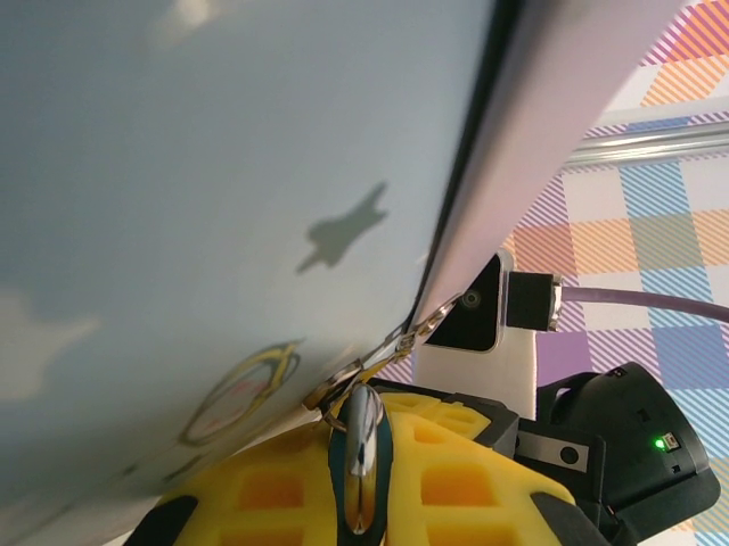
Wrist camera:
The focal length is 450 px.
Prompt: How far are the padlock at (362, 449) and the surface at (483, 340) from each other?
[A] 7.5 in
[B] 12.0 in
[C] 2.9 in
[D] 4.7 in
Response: [D] 4.7 in

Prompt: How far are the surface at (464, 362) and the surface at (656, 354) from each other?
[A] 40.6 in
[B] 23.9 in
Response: [B] 23.9 in

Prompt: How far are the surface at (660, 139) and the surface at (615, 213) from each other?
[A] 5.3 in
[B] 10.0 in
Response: [A] 5.3 in

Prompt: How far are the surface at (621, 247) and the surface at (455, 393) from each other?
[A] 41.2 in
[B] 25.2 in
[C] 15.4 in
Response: [B] 25.2 in

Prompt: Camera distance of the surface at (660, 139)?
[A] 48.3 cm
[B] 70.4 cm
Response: [B] 70.4 cm

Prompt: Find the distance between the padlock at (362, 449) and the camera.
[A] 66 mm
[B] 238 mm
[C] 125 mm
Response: [A] 66 mm

